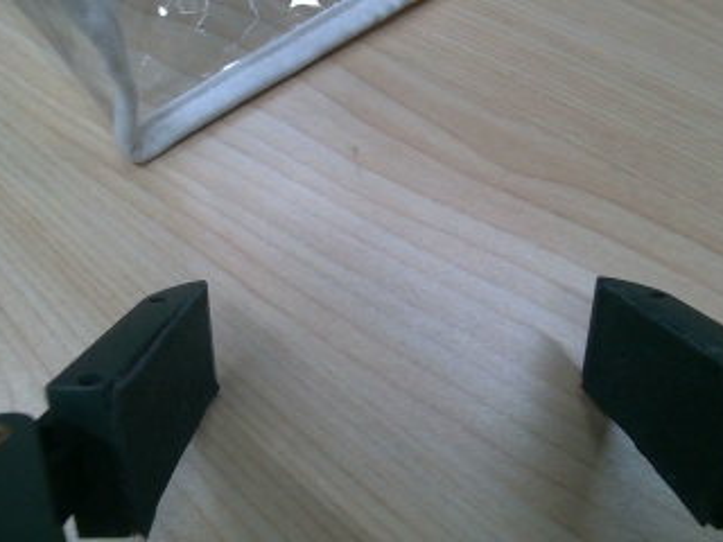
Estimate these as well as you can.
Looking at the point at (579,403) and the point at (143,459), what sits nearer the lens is the point at (143,459).
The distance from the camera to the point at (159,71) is 15.7 cm.
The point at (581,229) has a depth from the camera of 13.6 cm.
